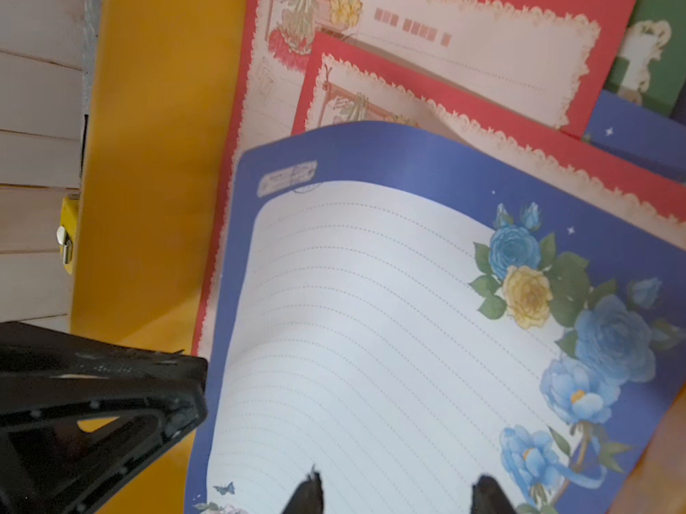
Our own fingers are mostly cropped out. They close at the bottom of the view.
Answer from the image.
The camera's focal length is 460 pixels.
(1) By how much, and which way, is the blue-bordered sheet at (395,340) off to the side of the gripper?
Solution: left: 0.3cm
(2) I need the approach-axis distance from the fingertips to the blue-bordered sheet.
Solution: 7.3cm
